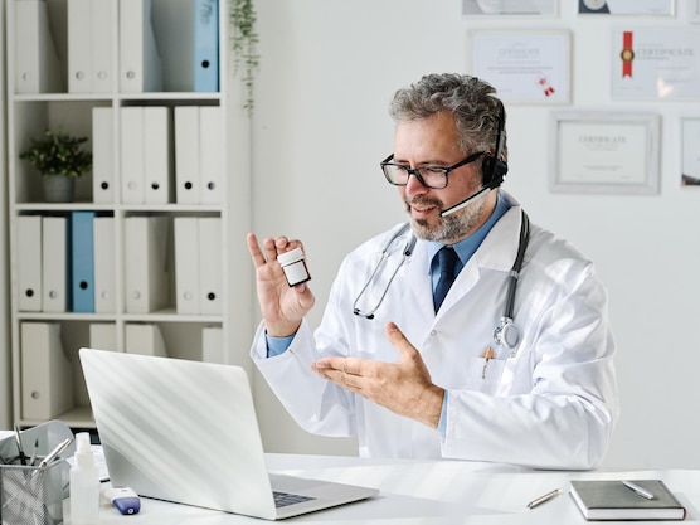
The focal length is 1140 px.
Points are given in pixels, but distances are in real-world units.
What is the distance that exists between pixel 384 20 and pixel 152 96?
83cm

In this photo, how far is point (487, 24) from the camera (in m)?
3.83

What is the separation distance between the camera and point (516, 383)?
7.58 feet

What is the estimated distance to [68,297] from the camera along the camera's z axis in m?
3.87

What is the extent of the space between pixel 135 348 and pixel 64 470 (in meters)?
1.99

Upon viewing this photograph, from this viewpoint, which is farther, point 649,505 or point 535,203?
point 535,203

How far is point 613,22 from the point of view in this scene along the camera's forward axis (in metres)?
3.79

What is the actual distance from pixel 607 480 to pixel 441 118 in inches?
33.1

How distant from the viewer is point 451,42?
3.86m

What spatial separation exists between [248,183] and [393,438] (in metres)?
1.73

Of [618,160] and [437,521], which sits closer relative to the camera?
[437,521]

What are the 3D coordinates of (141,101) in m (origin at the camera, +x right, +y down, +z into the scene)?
(-0.73, -0.56, 3.97)

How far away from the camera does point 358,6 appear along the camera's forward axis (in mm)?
3896

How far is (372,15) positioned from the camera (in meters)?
3.89

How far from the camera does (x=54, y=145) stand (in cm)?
385

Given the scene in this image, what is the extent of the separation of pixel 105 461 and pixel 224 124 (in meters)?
1.80

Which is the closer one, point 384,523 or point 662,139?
point 384,523

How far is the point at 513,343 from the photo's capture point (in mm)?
2306

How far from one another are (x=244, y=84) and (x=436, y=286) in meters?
1.66

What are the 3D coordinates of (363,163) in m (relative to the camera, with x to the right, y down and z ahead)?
(0.05, -0.34, 3.94)

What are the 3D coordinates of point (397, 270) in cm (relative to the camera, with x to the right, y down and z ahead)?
(11, 2, 253)
